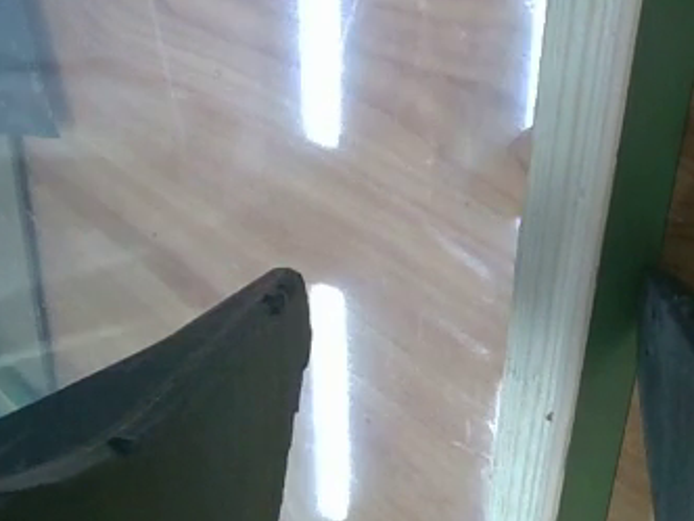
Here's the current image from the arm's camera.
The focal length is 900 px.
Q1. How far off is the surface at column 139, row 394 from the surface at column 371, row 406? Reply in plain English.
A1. They're about 5.3 in apart.

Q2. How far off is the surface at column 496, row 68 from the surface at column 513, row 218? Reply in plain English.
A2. They're about 1.1 in apart.

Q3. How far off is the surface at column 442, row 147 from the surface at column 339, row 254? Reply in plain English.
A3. They're about 2.0 in apart.

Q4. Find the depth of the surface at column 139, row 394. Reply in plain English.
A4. That's 3.9 in.

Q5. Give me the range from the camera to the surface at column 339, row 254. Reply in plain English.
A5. Roughly 8.5 in.

